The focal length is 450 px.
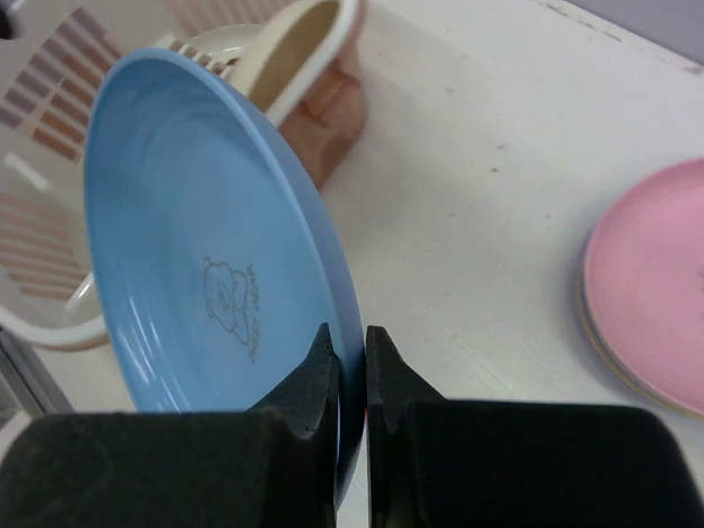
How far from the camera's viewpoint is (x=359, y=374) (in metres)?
0.120

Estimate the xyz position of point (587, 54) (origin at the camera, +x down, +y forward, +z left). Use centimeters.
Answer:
(-21.9, 45.9, -24.6)

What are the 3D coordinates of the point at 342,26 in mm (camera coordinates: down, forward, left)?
(-177, 331, 7)

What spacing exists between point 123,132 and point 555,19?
474 mm

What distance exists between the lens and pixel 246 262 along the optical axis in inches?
7.15

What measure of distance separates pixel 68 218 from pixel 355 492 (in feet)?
1.500

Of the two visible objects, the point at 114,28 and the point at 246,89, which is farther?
the point at 114,28

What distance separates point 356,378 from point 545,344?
0.327 metres

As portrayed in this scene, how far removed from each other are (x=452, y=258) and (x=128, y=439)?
16.40 inches

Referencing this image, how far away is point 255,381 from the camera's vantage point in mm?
188

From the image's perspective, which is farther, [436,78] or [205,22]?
[205,22]

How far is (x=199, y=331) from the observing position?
215 millimetres

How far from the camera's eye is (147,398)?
222 millimetres

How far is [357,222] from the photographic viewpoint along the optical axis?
0.466m

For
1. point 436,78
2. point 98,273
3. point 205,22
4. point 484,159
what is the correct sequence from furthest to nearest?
1. point 205,22
2. point 436,78
3. point 484,159
4. point 98,273

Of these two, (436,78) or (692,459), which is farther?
(436,78)

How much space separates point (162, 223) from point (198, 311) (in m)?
0.047

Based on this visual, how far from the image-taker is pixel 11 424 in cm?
48.2

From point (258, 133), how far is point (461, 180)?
1.187ft

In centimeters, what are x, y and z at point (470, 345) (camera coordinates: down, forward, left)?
(7.5, 40.8, -10.9)

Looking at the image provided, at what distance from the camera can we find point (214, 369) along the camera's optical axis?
0.210 meters

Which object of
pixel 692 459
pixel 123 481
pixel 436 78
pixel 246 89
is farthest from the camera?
pixel 436 78

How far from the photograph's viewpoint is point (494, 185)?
0.443 metres
